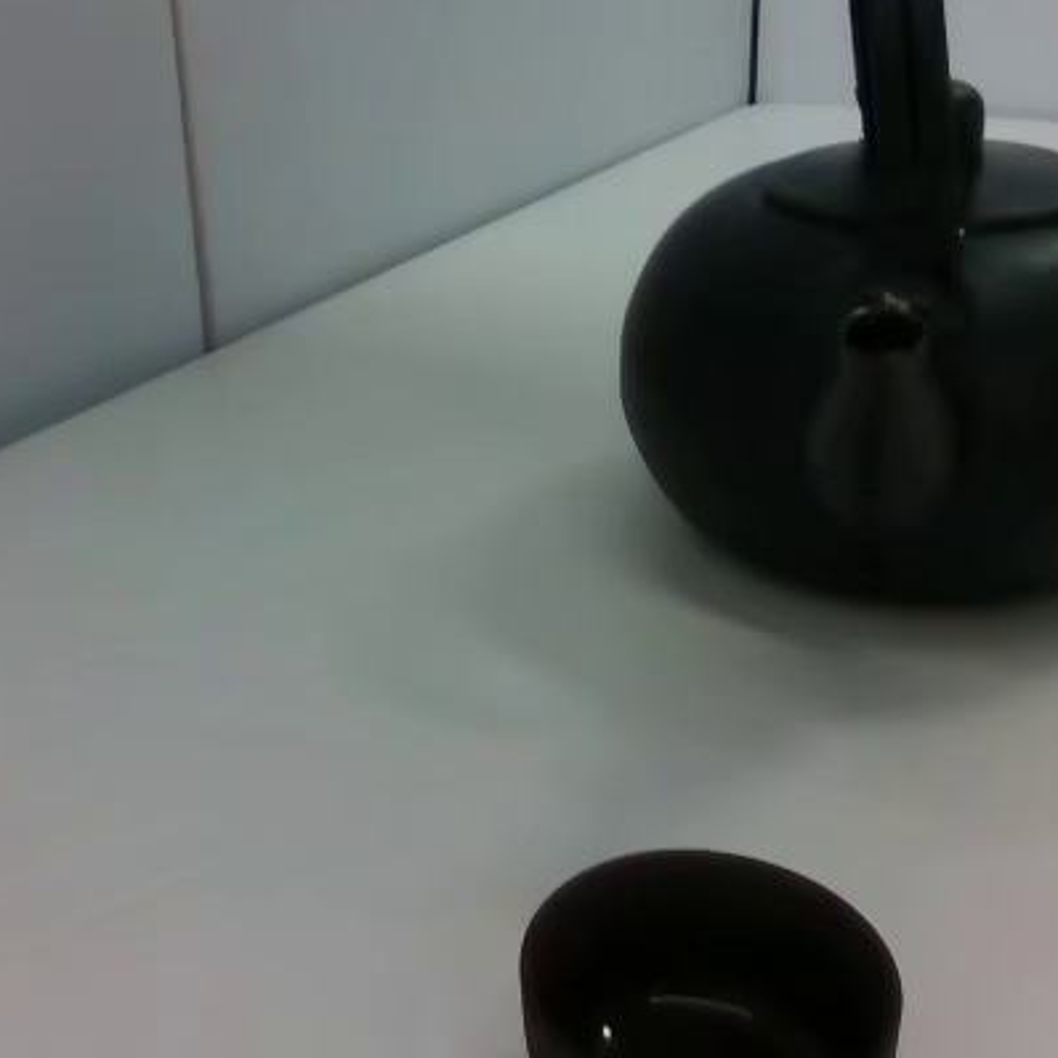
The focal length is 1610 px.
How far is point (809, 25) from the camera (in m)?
0.793
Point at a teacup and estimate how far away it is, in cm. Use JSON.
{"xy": [713, 952], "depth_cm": 24.4}
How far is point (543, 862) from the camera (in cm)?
28.9
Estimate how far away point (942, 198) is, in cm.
32.5
